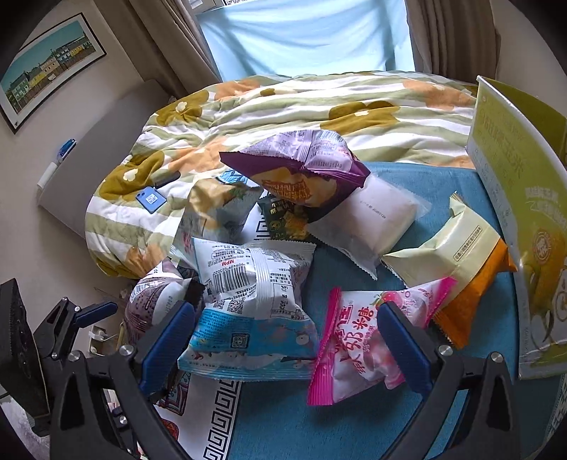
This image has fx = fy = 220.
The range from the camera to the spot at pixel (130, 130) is 870 mm.
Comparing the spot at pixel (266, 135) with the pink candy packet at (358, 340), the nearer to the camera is the pink candy packet at (358, 340).
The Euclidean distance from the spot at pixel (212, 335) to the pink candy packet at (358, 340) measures 92 mm.
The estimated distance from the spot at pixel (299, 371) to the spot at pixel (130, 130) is 1347 mm.
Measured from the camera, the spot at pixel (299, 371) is 139 mm away.
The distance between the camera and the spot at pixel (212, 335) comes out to 124 mm.
